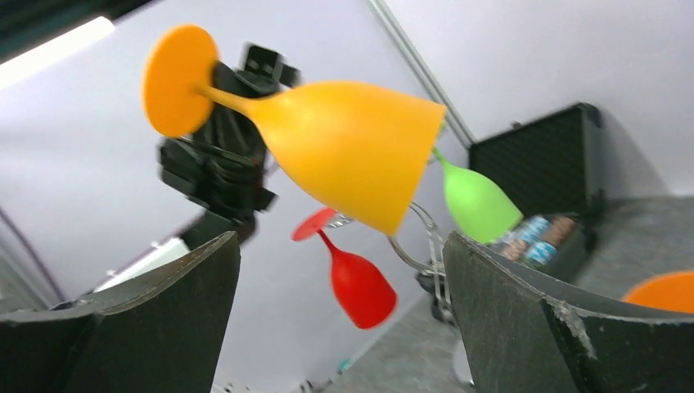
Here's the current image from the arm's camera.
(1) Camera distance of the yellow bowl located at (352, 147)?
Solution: I'd estimate 18.7 centimetres.
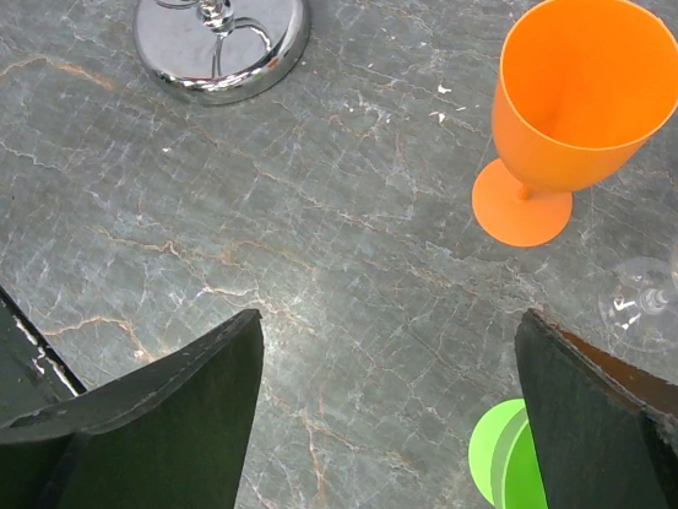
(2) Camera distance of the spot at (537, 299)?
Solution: I'd estimate 36.5 centimetres.
